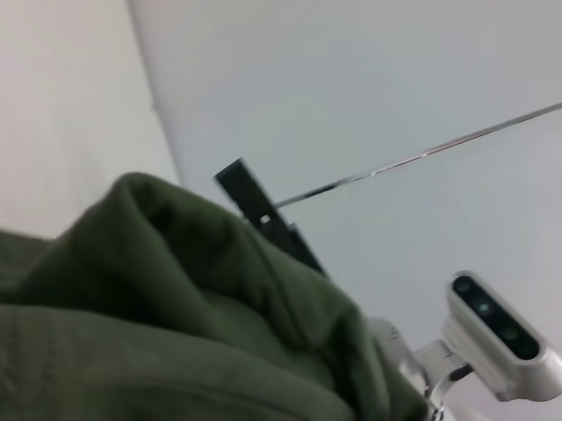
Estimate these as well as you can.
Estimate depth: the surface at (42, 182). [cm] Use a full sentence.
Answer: Looking through the camera, the surface at (42, 182) is about 33 centimeters away.
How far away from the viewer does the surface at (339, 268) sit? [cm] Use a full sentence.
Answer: The distance between the camera and the surface at (339, 268) comes out to 62 centimeters.
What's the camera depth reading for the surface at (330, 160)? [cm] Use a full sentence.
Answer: The distance between the lens and the surface at (330, 160) is 64 centimeters.
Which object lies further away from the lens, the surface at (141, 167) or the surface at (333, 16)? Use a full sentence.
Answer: Ranking the surface at (141, 167) and the surface at (333, 16) by depth, the farther comes out as the surface at (333, 16).
